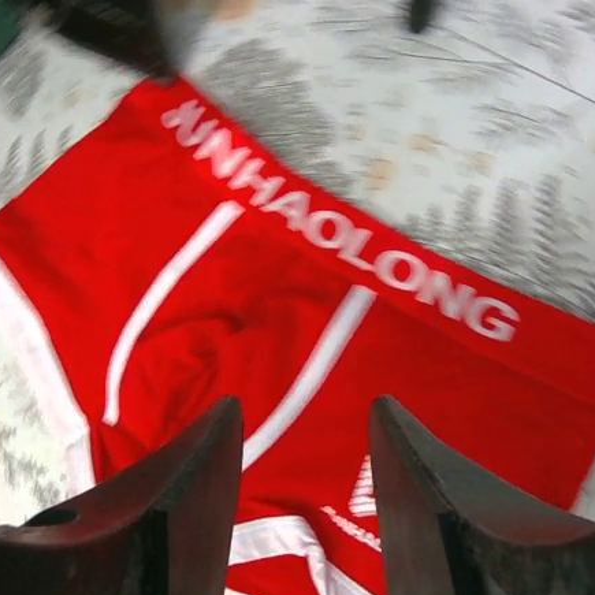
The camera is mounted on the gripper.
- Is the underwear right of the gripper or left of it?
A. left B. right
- A.
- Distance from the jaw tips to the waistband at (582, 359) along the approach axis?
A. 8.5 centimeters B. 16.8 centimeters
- A.
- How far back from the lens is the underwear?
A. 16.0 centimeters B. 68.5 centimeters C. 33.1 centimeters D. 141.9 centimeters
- C.
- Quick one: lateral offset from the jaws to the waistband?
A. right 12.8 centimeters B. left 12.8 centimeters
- A.
